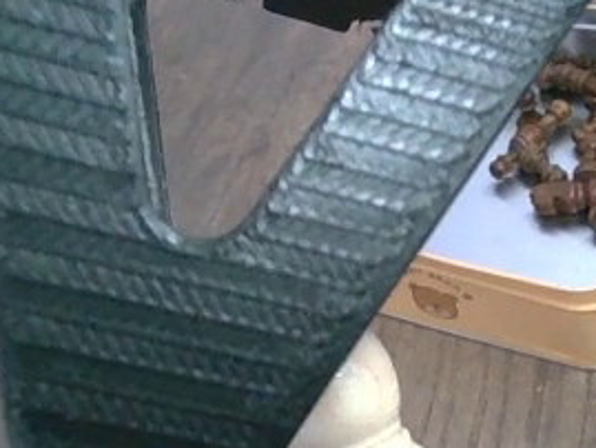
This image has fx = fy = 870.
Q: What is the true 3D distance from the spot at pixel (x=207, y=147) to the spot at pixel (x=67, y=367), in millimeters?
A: about 536 millimeters
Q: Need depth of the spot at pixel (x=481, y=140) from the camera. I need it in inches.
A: about 2.2 inches
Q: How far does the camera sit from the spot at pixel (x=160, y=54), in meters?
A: about 0.687 meters
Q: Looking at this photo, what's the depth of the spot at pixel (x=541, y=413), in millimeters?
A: about 364 millimeters
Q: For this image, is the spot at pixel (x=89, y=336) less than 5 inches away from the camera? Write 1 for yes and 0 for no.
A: 1
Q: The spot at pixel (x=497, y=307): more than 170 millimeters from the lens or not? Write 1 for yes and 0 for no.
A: 1
